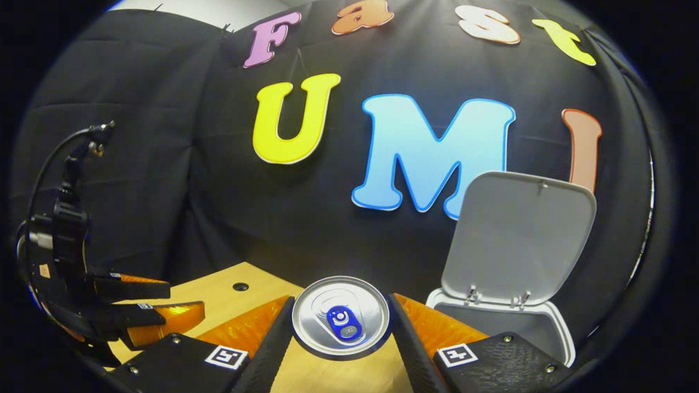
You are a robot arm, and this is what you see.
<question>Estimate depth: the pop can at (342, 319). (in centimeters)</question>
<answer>around 11.5 cm</answer>
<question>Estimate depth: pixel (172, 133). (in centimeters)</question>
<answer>around 75.3 cm</answer>
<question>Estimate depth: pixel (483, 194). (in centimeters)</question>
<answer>around 21.4 cm</answer>
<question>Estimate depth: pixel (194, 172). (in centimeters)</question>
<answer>around 79.2 cm</answer>
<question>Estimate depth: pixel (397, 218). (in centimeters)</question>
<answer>around 48.4 cm</answer>
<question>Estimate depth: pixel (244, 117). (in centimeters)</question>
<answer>around 65.8 cm</answer>
